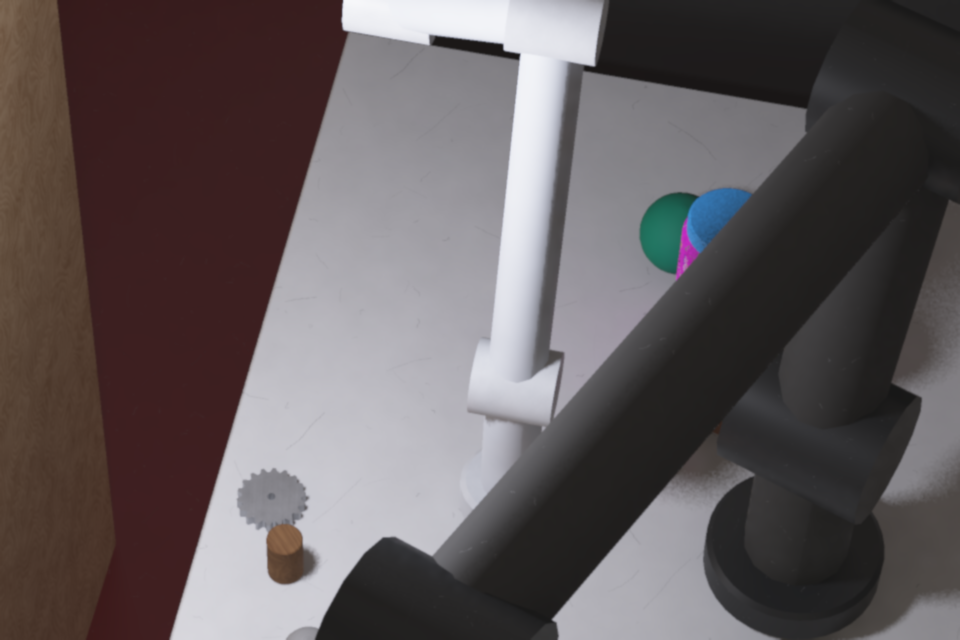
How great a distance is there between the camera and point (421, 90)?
2.751 metres

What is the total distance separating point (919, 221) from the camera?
7.057ft

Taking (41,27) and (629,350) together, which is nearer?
(629,350)

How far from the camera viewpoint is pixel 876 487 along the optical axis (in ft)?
7.613

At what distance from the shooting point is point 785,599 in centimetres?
242.2

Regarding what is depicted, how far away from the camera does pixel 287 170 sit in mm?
3874

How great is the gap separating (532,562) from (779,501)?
48.5cm

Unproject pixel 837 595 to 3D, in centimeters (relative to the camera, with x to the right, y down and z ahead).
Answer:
(26.6, 20.5, 242.6)

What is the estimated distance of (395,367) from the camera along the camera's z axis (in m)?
2.580

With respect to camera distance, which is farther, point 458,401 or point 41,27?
point 41,27

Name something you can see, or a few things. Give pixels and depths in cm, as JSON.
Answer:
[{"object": "gear", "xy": [271, 499], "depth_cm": 250.2}]

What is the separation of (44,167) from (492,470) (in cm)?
66.7

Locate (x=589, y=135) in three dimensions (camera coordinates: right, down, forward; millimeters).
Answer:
(91, -154, 2727)

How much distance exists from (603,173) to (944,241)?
0.937 feet

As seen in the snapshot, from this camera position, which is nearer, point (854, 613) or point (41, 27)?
point (854, 613)

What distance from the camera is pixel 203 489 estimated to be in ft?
11.818

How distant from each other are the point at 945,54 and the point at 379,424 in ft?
2.124

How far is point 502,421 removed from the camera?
2382 millimetres
